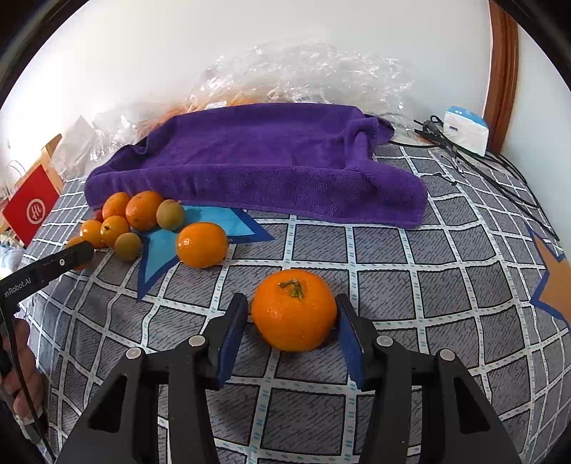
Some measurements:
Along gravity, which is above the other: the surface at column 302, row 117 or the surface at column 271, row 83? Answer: The surface at column 271, row 83
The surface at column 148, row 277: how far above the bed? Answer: 0 mm
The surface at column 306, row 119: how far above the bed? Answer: 21 mm
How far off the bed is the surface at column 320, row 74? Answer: 83 mm
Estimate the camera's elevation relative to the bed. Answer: 115 mm
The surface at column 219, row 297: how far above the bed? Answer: 0 mm
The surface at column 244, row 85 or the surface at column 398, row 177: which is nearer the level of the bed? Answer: The surface at column 398, row 177
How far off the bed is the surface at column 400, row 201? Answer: 19 mm
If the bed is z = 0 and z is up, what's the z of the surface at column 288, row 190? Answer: 22 mm
